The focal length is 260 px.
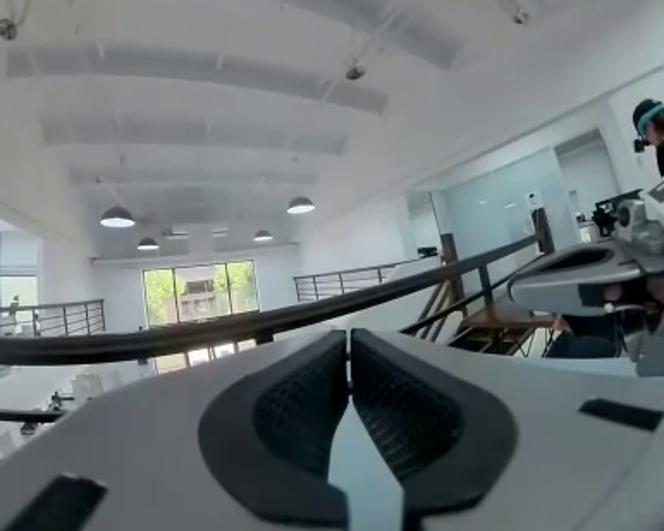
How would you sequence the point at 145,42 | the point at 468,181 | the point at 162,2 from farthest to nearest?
the point at 468,181 → the point at 145,42 → the point at 162,2

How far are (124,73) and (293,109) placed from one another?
2604 mm

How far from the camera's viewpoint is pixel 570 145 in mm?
3448

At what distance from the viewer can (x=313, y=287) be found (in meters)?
6.231

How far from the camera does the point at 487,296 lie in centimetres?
157.3

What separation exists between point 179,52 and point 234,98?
1.132m

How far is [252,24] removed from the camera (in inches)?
81.69

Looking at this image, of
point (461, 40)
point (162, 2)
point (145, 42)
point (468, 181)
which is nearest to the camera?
point (162, 2)

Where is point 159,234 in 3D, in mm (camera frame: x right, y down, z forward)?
(-4184, -592, 5676)

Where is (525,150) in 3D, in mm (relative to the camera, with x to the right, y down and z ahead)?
(3528, -1944, 3656)

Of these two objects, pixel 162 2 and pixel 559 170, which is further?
pixel 559 170

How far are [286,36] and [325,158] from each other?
3.257 metres

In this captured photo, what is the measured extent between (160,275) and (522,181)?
8216 mm

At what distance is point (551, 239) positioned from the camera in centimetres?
240.3

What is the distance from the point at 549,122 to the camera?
6.980 ft

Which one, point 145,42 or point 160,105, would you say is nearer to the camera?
point 145,42

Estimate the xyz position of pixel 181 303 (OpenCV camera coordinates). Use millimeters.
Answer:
(-3576, 1011, 5891)

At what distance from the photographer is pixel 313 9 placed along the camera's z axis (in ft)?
5.855

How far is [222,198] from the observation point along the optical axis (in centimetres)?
590.0

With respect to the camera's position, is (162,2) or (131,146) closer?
(162,2)

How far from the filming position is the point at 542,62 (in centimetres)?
186.7

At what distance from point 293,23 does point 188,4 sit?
3.919 feet

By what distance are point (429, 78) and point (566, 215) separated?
11.326 ft
